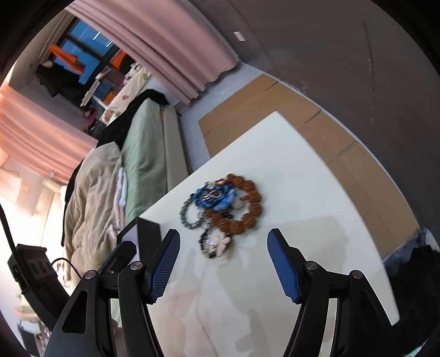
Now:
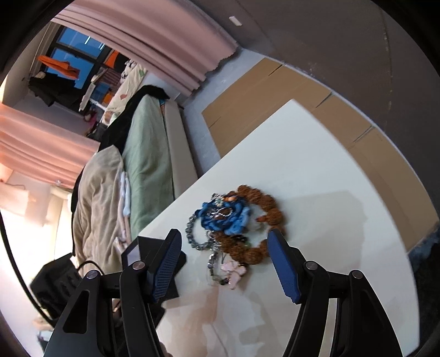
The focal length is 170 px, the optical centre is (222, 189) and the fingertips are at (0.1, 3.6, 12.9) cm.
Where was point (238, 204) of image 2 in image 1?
[226, 186]
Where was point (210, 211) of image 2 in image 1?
[203, 194]
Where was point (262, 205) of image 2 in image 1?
[245, 187]
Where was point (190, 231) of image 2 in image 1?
[184, 213]
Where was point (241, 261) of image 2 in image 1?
[227, 232]
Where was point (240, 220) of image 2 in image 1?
[227, 197]
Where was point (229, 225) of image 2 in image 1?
[218, 202]
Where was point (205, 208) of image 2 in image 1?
[199, 192]
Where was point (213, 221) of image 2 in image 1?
[205, 200]
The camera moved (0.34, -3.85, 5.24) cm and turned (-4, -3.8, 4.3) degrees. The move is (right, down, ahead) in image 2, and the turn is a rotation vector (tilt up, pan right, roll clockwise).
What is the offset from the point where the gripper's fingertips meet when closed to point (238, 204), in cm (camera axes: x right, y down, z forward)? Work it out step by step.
Match in image 1: (226, 186)
Lens distortion: small
Without the rotation = (226, 186) rotated by (4, 3.8, -4.3) degrees = (237, 173)
Parallax in y = 173 - 204 = -31 px
Pixels from centre = 173 - 189 = -16 px
Depth = (focal length * move down - pixels from centre * move ahead) / parallax = (170 * (-3.85) - (-16) * 5.24) / (-31) = (-654.5 - (-83.84)) / (-31) = -570.66 / (-31) = 18.4 cm
Right of the camera = (x - centre x) * depth / focal length = (238 - 222) * 18.4 / 170 = 1.7 cm
Down from the camera = (y - centre y) * depth / focal length = (204 - 189) * 18.4 / 170 = 1.6 cm
From the fingertips = (right, down, depth) - fingertips = (1.7, 1.6, 18.4) - (0.1, 3.6, 12.9) = (1.6, -2.0, 5.5) cm
Between the fingers? no
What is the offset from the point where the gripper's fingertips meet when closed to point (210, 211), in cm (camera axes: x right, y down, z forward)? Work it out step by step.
Match in image 1: (203, 194)
Lens distortion: small
Without the rotation = (203, 194) rotated by (4, 3.8, -4.3) degrees = (214, 183)
Parallax in y = 183 - 211 = -28 px
Pixels from centre = 183 - 189 = -6 px
Depth = (focal length * move down - pixels from centre * move ahead) / parallax = (170 * (-3.85) - (-6) * 5.24) / (-28) = (-654.5 - (-31.44)) / (-28) = -623.06 / (-28) = 22.3 cm
Right of the camera = (x - centre x) * depth / focal length = (210 - 222) * 22.3 / 170 = -1.6 cm
Down from the camera = (y - centre y) * depth / focal length = (211 - 189) * 22.3 / 170 = 2.9 cm
From the fingertips = (right, down, depth) - fingertips = (-1.6, 2.9, 22.3) - (0.1, 3.6, 12.9) = (-1.7, -0.7, 9.4) cm
Between the fingers? no
